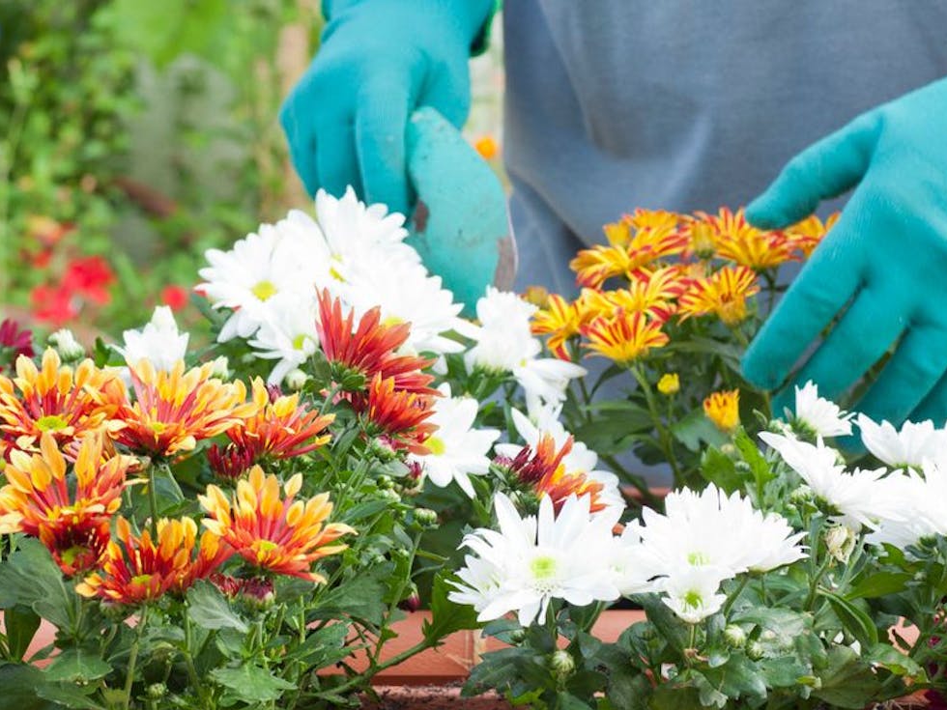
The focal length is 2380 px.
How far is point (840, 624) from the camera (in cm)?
101.0
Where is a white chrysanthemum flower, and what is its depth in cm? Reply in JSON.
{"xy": [710, 546], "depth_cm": 94.5}
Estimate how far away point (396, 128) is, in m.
1.416
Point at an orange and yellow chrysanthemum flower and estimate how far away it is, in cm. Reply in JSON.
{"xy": [57, 500], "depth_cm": 88.6}
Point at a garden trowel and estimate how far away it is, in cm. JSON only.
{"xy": [457, 212], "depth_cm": 135.1}
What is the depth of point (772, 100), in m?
1.566
